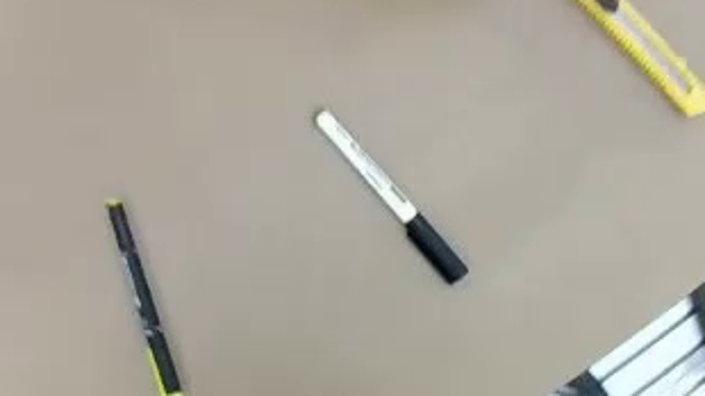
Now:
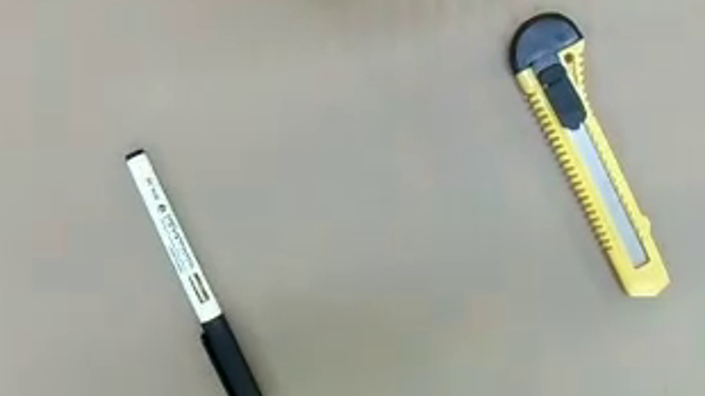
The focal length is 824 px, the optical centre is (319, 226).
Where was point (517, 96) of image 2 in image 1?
[569, 1]
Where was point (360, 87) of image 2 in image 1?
[464, 23]
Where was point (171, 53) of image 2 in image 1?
[324, 34]
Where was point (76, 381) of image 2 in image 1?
[316, 303]
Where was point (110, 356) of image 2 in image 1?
[339, 273]
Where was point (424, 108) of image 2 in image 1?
[510, 26]
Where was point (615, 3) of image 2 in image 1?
out of view
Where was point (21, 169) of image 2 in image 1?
[231, 150]
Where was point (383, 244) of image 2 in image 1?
[513, 128]
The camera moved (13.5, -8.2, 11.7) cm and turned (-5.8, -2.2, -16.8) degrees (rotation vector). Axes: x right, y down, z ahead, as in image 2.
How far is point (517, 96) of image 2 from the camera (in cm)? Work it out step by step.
Match in image 1: (569, 1)
Lens distortion: too large to triangulate
Depth ~ 38.2 cm
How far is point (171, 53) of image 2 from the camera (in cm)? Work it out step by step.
Match in image 1: (324, 34)
Lens distortion: small
Without the rotation = (324, 34) rotated by (5.8, 2.2, 16.8) degrees = (425, -41)
Disparity in x = 425 - 171 = 254 px
Pixels from centre = 425 - 319 = 106 px
Depth = (focal length * move right - pixels from centre * move ahead) / disparity = (824 * 13.5 - 106 * 11.7) / 254 = (11124 - 1240.2) / 254 = 9883.8 / 254 = 38.9 cm
